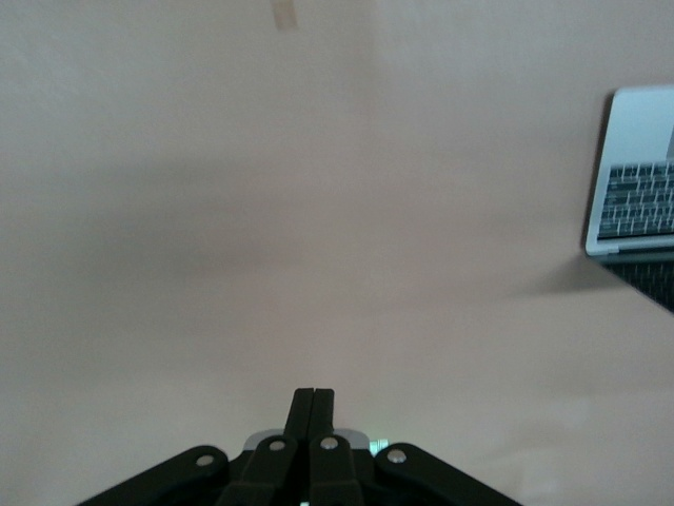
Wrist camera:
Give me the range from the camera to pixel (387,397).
0.643 meters.

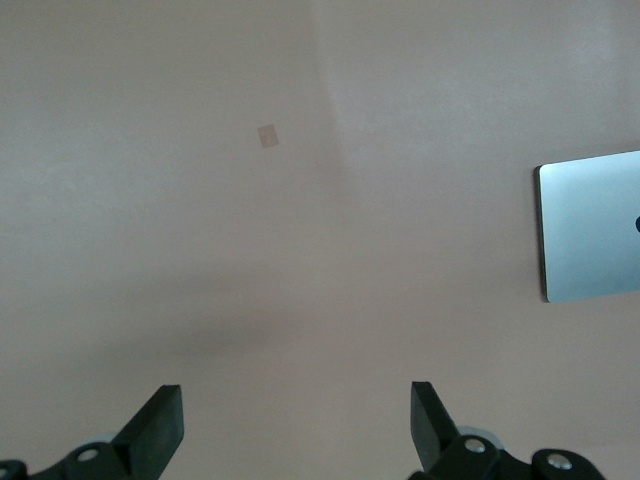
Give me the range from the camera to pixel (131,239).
0.555 meters.

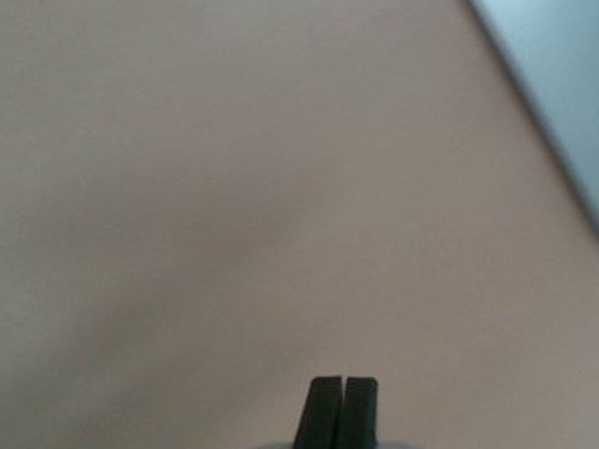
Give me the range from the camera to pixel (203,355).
0.375 meters.

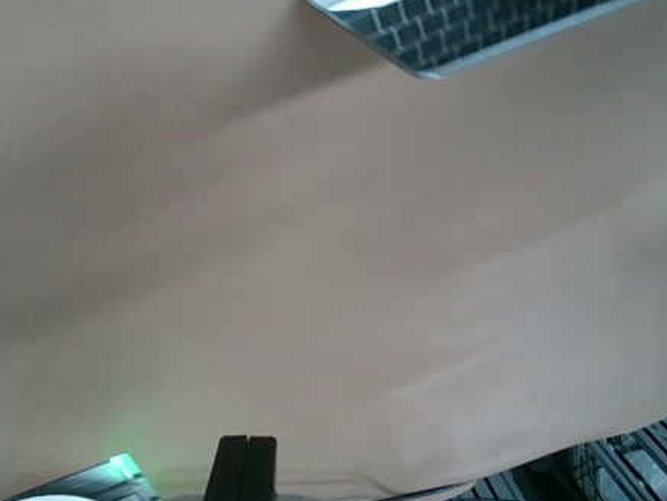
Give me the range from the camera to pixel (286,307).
0.491 meters.

